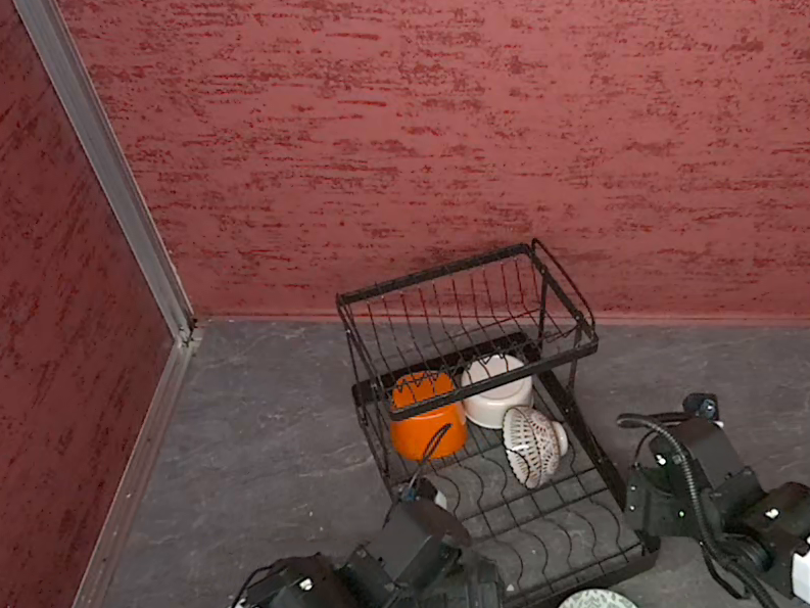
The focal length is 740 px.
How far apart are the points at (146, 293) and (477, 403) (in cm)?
57.5
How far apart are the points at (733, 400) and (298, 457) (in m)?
0.66
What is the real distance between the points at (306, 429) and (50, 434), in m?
0.33
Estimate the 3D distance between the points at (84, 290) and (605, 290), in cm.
76.7
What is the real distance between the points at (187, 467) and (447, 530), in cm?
62.9
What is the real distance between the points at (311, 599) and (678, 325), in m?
0.88
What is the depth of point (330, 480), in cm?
104.4
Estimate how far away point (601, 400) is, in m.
1.15
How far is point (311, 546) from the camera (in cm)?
97.7
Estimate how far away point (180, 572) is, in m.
0.95
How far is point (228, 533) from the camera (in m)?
0.99
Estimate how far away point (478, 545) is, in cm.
96.0
